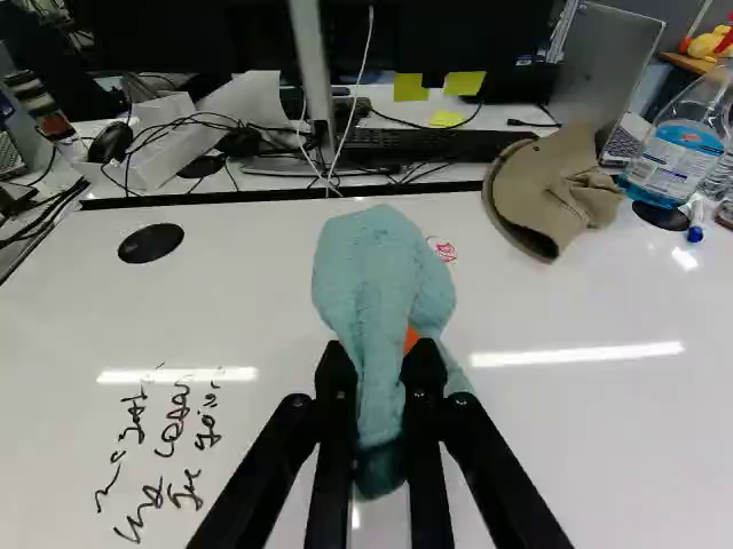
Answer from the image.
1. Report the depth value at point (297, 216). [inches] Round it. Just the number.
18
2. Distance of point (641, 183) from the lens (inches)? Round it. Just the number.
18
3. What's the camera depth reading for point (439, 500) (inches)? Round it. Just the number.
3
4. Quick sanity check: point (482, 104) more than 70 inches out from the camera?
No
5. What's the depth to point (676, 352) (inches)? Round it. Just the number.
12
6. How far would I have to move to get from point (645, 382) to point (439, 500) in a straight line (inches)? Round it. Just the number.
13
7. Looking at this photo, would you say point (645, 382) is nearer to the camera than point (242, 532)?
No
